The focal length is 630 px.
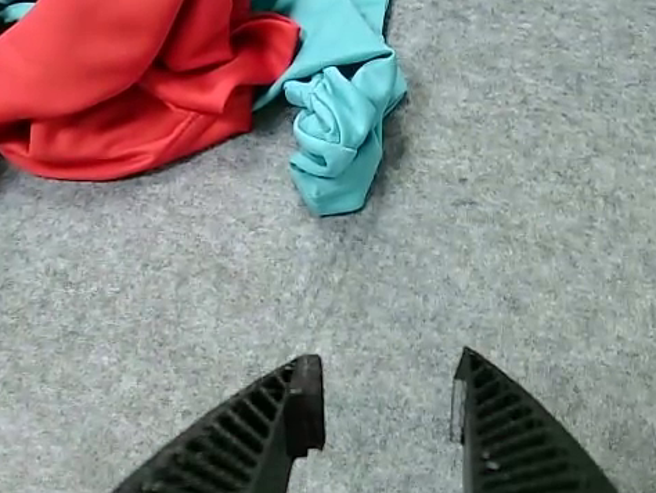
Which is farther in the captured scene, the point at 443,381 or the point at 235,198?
the point at 235,198

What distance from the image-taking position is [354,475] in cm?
27.1

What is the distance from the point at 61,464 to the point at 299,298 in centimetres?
13.1

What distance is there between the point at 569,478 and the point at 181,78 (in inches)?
11.81

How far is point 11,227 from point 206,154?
11.0 centimetres

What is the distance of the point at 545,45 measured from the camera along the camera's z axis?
36.4cm

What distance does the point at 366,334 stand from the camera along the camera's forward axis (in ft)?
0.980

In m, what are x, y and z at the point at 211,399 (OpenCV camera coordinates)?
(-0.054, 0.071, 0.292)

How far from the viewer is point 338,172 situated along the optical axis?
0.985 ft

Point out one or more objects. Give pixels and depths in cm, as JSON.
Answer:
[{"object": "crumpled red shirt", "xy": [128, 69], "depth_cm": 31.8}, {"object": "gray mat", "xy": [640, 220], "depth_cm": 31.1}]

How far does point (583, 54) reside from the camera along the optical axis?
35.9 centimetres

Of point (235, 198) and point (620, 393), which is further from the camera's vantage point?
point (235, 198)

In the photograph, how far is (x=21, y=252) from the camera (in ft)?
1.100

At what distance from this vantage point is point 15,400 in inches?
11.86

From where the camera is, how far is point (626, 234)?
1.013 feet

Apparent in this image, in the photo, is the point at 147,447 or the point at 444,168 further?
the point at 444,168

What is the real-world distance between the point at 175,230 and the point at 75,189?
6.4cm

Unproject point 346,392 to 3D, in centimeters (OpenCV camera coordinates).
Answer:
(0.9, 6.7, 28.7)
